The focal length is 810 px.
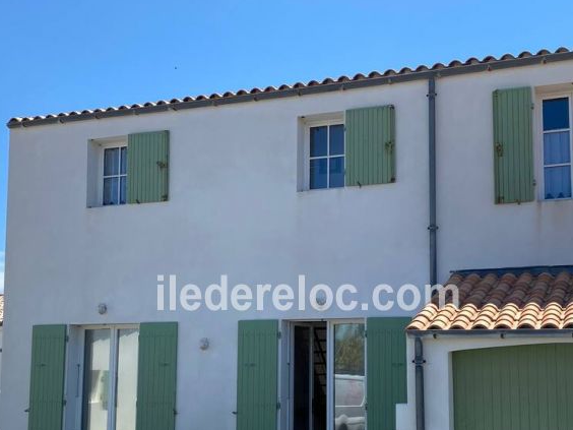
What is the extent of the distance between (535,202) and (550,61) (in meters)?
1.74

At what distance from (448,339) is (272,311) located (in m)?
3.37

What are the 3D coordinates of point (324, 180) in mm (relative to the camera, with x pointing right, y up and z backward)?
(526, 465, -11158)

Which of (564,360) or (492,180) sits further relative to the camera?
(492,180)

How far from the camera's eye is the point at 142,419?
36.7 ft

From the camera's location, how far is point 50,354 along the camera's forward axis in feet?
39.3

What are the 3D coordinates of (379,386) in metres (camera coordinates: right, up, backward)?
(1.17, -2.17, -10.01)

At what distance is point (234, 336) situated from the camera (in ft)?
35.9

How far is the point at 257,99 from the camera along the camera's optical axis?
37.5ft

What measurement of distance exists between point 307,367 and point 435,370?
11.3ft

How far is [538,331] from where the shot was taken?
744 cm

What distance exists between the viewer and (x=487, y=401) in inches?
318

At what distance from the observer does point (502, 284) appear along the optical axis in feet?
29.8

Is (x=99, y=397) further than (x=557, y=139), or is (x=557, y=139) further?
(x=99, y=397)

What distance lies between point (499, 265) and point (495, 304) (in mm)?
1471

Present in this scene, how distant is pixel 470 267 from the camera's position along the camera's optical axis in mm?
9908

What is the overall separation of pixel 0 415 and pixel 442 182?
744 cm

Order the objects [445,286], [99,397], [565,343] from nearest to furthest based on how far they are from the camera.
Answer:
[565,343], [445,286], [99,397]

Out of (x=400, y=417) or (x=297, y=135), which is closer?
(x=400, y=417)

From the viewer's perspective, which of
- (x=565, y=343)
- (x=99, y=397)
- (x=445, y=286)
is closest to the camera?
(x=565, y=343)

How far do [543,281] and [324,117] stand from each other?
3850 mm

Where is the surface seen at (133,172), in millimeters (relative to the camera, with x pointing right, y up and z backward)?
(-2248, 614, -12067)

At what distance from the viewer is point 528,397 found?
794 centimetres
